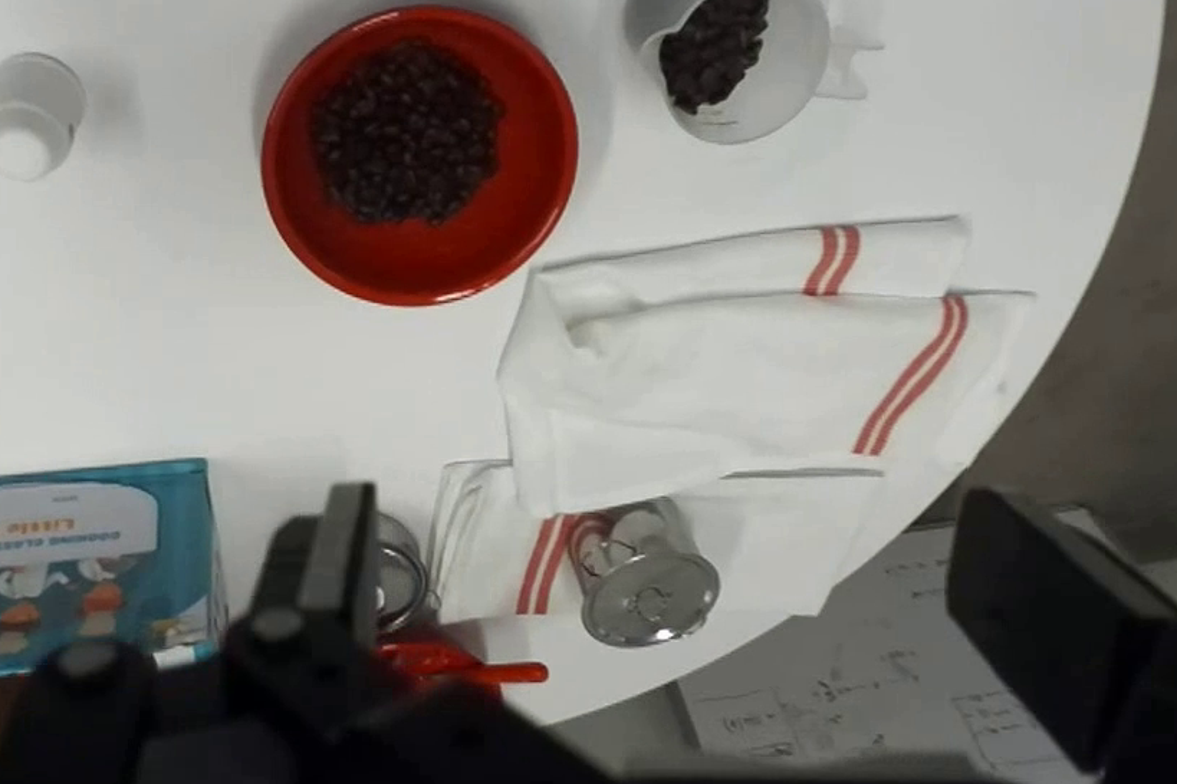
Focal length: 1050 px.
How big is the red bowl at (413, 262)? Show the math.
Actual size ~ 15.3 cm
Edges: (262, 155), (577, 155)
Size in the image = 577 - 262 = 315 px
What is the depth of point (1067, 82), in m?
0.58
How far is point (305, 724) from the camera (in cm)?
10.1
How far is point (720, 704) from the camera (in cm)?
143.9
